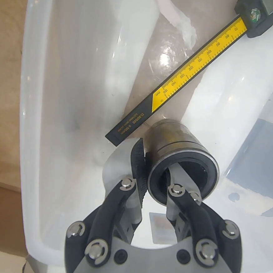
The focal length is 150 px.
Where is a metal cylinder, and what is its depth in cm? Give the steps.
Position in the image: (180, 148)
Endpoints: (148, 163), (213, 157)
Span in the image = √((213 - 148)² + (163 - 157)²) = 65 px
Actual span ≈ 4.9 cm
Depth = focal length × actual span / span in the image = 150 × 4.9 / 65 = 11.3 cm
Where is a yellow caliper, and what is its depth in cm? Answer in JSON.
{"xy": [196, 63], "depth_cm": 12.9}
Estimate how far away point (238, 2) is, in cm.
11.5
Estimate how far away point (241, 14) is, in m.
0.117
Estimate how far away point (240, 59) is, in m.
0.140
